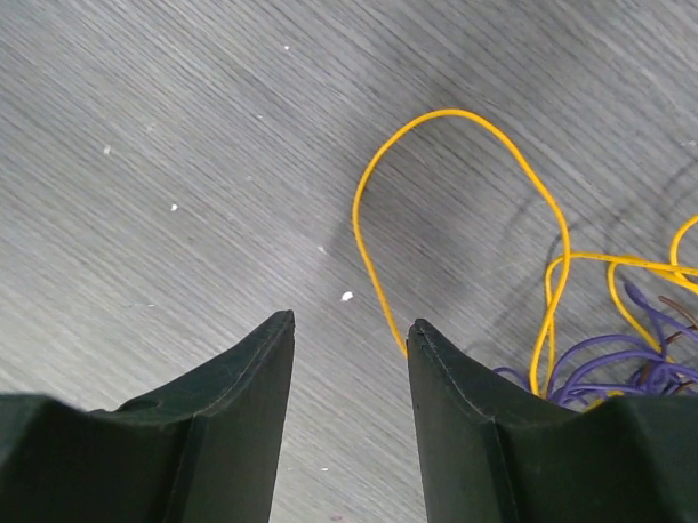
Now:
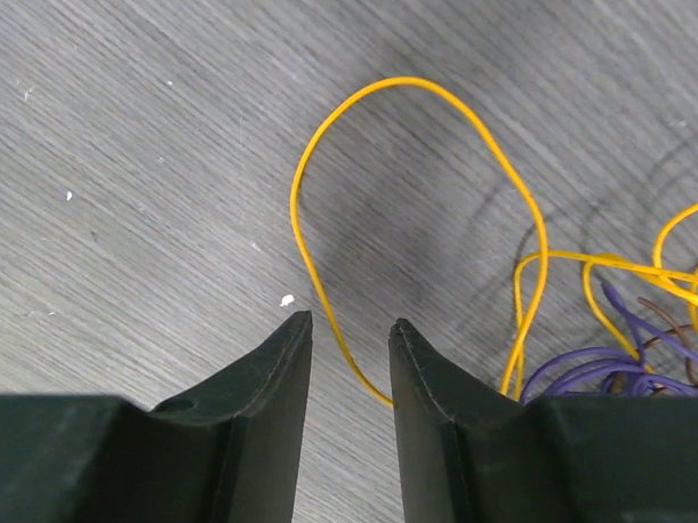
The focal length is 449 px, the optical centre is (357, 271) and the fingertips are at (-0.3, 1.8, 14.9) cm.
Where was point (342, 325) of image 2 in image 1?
[394, 320]
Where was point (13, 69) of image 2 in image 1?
[141, 109]
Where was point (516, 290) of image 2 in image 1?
[547, 289]
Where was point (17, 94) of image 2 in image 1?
[142, 127]
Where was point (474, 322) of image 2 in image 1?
[510, 318]
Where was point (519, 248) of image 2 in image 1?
[549, 252]
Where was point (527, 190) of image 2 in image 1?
[553, 201]
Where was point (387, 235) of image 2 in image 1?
[434, 241]
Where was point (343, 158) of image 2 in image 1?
[397, 175]
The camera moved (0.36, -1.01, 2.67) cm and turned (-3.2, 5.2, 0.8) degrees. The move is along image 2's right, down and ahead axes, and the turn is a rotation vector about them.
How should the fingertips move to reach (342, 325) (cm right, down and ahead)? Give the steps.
In image 1: (394, 320)
Lens distortion: small
Without the rotation = (394, 320) rotated by (3.2, -5.2, -0.8) degrees = (354, 294)
Parallax in y = 294 - 325 = -31 px
Pixels from centre = 294 - 271 = 23 px
Depth = (focal length · move down - pixels from centre · move ahead) / parallax = (449 · (-1.01) - 23 · 2.67) / (-31) = (-453.49 - 61.41) / (-31) = -514.9 / (-31) = 16.6 cm
Right of the camera = (x - centre x) · depth / focal length = (342 - 357) · 16.6 / 449 = -0.6 cm
Down from the camera = (y - centre y) · depth / focal length = (325 - 271) · 16.6 / 449 = 2.0 cm
From the fingertips = (right, down, depth) - fingertips = (-0.6, 2.0, 16.6) - (-0.3, 1.8, 14.9) = (-0.3, 0.2, 1.7) cm
Would the fingertips close on that exact spot? maybe
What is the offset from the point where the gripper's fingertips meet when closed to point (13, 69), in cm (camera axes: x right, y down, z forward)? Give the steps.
In image 1: (141, 109)
Lens distortion: small
Without the rotation = (141, 109) rotated by (3.2, -5.2, -0.8) degrees = (80, 74)
Parallax in x = 80 - 13 = 67 px
Pixels from centre = 80 - 357 = -277 px
Depth = (focal length · move right - pixels from centre · move ahead) / parallax = (449 · 0.36 - (-277) · 2.67) / 67 = (161.64 - (-739.59)) / 67 = 901.23 / 67 = 13.5 cm
Right of the camera ≈ -10.5 cm
Down from the camera ≈ -6.2 cm
From the fingertips = (right, down, depth) - fingertips = (-10.5, -6.2, 13.5) - (-0.3, 1.8, 14.9) = (-10.2, -8.0, -1.4) cm
Would the fingertips close on that exact spot? no
